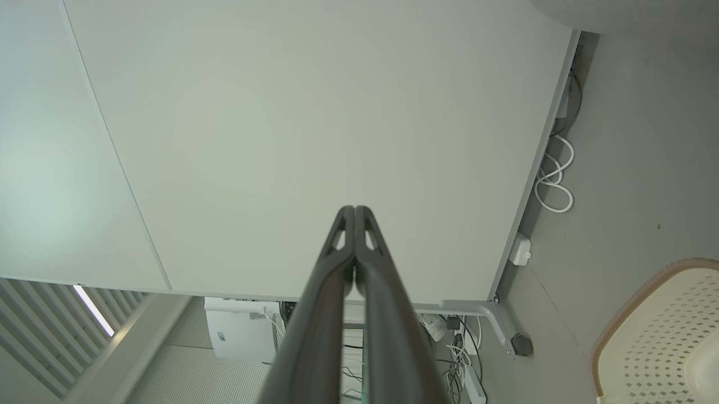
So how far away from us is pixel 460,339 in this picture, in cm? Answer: 133.8 cm
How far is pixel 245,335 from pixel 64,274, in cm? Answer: 71.7 cm
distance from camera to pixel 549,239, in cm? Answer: 74.9 cm
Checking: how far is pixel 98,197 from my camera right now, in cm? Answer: 80.1 cm
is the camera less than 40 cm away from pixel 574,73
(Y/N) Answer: N
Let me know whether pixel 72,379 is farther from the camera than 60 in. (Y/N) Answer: Y
